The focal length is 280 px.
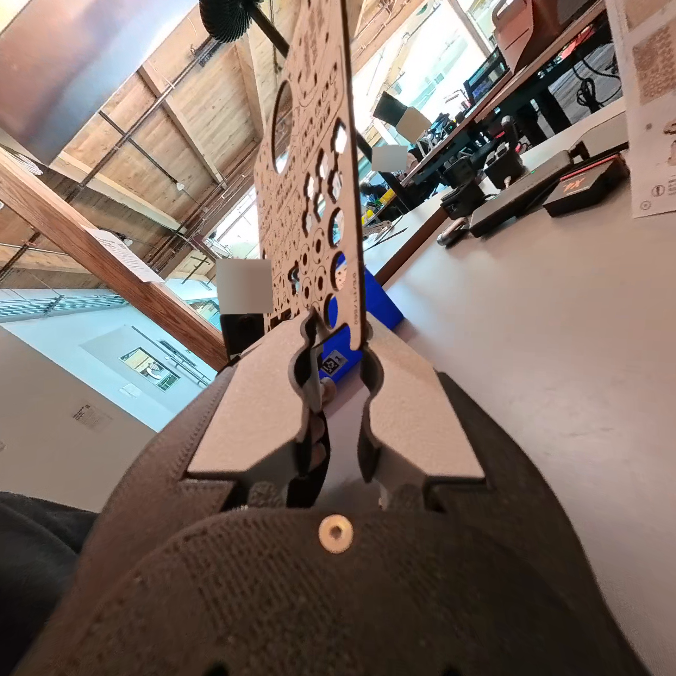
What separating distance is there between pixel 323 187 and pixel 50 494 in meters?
4.792

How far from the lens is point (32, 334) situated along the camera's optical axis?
132.65 inches

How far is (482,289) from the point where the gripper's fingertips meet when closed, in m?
0.241

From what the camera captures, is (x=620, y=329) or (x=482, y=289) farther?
(x=482, y=289)

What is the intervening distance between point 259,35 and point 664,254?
18.052 feet

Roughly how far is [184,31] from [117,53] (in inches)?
75.99

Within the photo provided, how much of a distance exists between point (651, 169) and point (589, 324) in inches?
5.15

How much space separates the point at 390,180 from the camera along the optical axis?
1.469m

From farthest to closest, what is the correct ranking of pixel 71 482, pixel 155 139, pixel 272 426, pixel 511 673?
pixel 155 139 → pixel 71 482 → pixel 272 426 → pixel 511 673

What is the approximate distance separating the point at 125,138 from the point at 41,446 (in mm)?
3513

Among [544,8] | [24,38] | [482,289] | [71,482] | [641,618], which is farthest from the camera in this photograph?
[71,482]

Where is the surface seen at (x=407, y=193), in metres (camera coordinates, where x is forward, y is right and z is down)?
(1.496, 0.365, -0.760)

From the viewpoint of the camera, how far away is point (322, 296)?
13.8cm

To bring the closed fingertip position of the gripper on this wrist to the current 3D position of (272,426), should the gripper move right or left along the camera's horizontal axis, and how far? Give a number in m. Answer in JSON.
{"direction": "left", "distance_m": 0.017}

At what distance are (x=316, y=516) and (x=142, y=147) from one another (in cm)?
512.1

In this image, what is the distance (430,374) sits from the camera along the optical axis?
9.2cm

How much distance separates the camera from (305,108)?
15.1 cm

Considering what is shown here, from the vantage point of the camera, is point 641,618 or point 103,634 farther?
point 641,618

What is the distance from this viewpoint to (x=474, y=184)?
0.545 meters

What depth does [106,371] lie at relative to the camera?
3816 mm

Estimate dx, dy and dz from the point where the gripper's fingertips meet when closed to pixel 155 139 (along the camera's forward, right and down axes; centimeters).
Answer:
(360.5, -241.8, -261.4)

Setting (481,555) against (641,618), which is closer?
(481,555)

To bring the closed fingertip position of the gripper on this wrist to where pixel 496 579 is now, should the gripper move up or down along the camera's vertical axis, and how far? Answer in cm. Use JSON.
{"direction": "down", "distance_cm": 5.3}

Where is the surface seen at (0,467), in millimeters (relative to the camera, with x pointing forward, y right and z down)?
(3107, -3693, 1414)

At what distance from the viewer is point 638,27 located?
0.604 feet

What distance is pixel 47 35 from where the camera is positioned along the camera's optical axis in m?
1.593

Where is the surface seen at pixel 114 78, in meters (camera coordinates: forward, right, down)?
(1.678, -1.322, -1.536)
